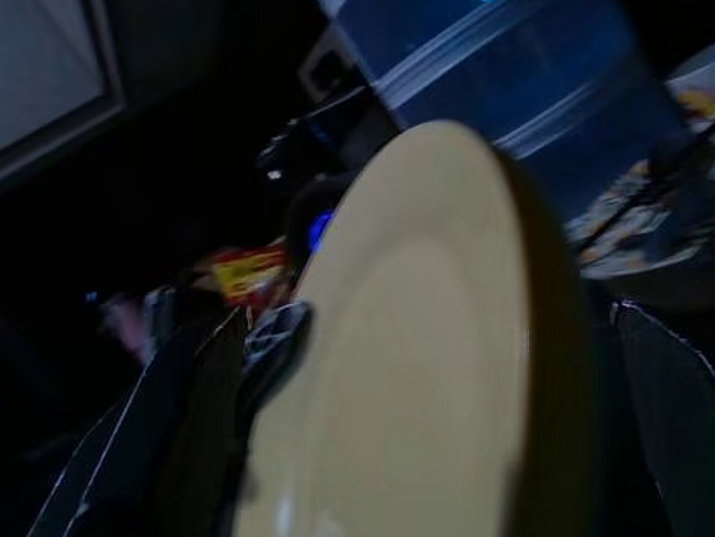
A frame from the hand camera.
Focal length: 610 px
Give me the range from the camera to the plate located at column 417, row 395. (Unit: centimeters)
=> Close to 19.2 centimeters.
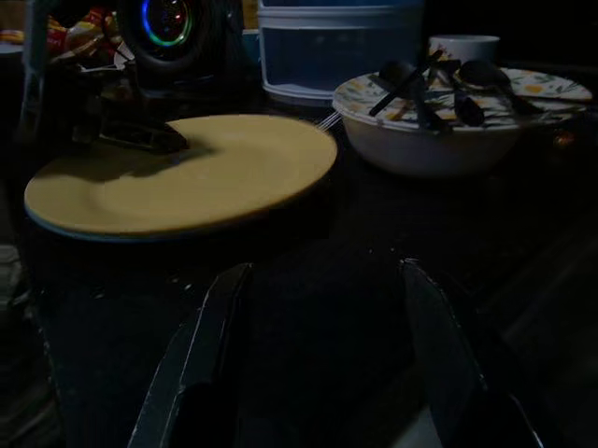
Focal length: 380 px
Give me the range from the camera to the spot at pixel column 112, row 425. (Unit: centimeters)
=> Close to 12.4 centimeters.
